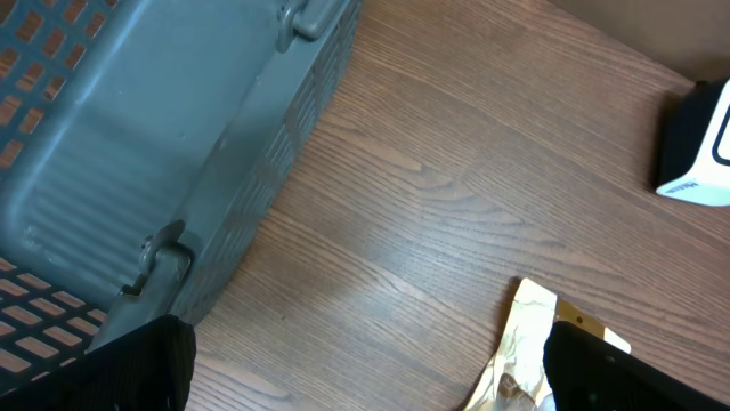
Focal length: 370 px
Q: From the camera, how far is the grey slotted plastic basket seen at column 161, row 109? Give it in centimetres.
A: 39.9
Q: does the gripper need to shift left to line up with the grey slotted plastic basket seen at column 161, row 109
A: yes
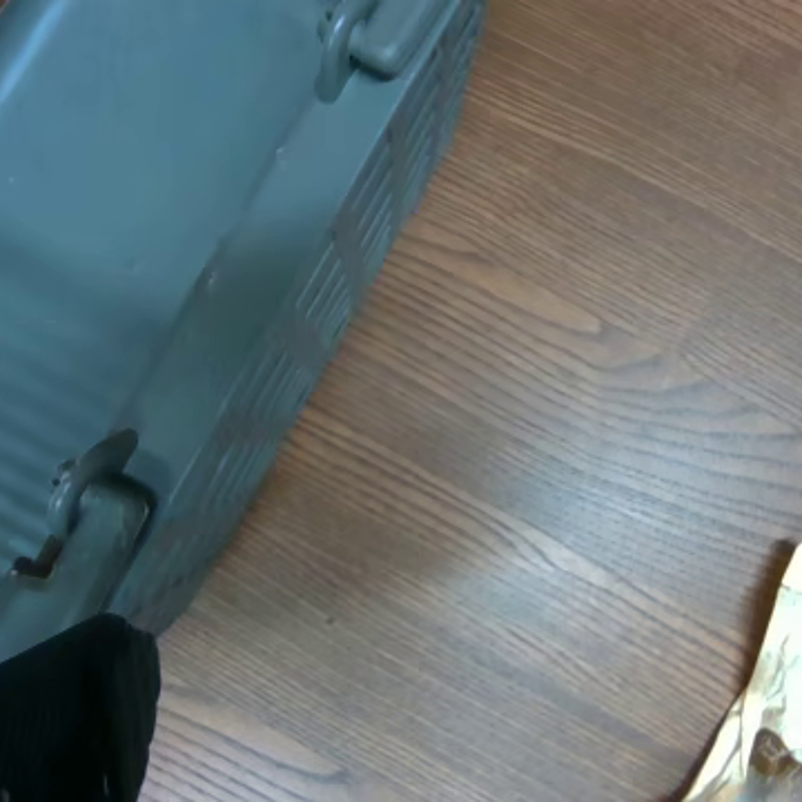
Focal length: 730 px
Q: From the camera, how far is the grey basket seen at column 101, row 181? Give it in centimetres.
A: 39.5
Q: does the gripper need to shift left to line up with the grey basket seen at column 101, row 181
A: yes
